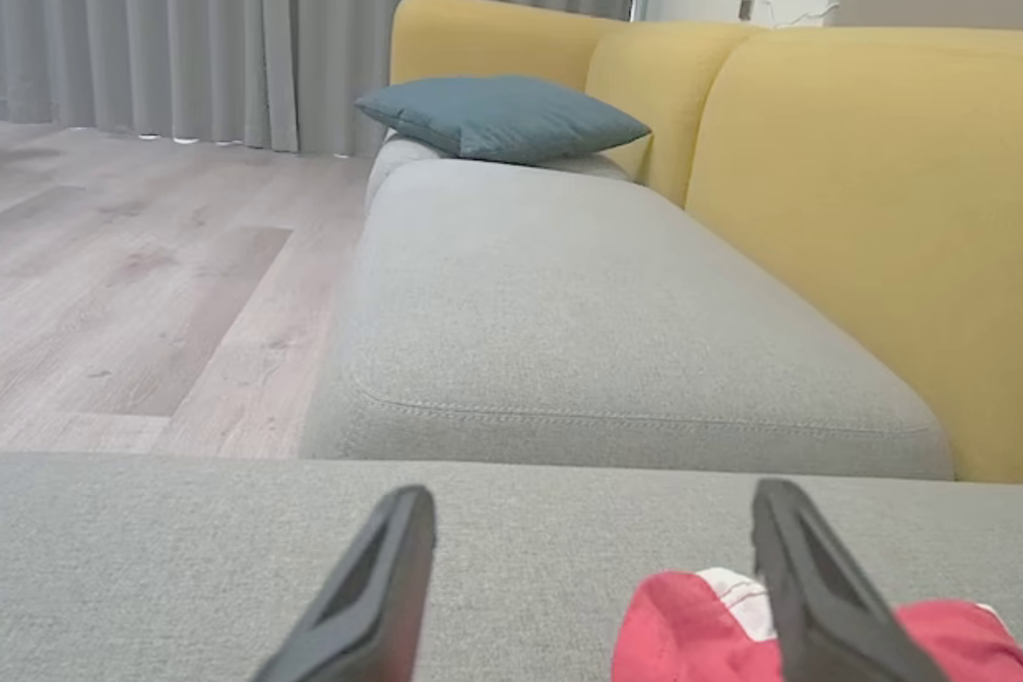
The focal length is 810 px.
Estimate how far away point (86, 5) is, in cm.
308.9
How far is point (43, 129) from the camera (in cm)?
315.8
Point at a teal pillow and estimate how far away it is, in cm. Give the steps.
Pixel: (502, 118)
Opposite edges: (373, 119), (634, 119)
Span in pixels = 634 - 373 = 261 px
Real span: about 57.2 cm
Depth = focal length * real span / span in pixels = 810 * 57.2 / 261 = 177.5 cm
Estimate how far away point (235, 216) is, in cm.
236.0
